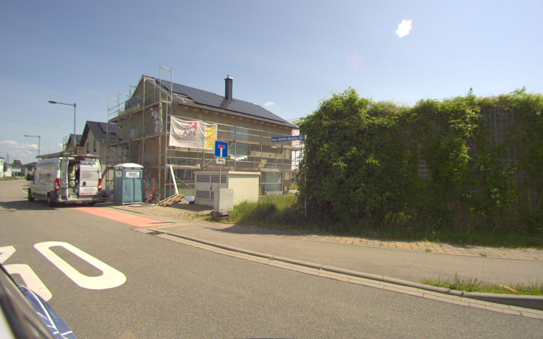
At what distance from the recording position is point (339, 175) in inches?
335

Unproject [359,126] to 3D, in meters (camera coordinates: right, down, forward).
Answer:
(2.88, -1.28, 8.79)

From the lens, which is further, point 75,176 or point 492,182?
point 75,176

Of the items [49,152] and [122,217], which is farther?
[49,152]

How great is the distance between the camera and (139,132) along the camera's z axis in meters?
22.2

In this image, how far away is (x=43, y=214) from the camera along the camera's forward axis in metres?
11.6

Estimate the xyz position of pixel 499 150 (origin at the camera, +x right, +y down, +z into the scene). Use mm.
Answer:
(6659, -511, 8075)

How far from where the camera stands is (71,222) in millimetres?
9706

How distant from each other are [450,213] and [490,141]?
2.36 metres

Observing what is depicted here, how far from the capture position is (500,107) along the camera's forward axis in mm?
8307

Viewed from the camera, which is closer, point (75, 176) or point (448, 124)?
point (448, 124)

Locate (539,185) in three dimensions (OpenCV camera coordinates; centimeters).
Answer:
(740, 44, 767)

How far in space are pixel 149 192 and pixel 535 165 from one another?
16731 millimetres

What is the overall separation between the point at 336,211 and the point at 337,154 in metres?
1.70

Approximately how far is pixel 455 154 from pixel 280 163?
694 inches

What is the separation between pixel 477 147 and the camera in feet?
27.0

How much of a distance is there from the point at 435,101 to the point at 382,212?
146 inches

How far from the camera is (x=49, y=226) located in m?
8.73

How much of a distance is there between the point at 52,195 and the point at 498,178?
57.6 feet

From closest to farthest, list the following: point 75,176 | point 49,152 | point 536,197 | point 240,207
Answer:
1. point 536,197
2. point 240,207
3. point 49,152
4. point 75,176

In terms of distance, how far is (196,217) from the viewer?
36.7ft

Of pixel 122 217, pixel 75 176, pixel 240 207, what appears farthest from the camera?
pixel 75 176

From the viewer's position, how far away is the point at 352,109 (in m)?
9.37
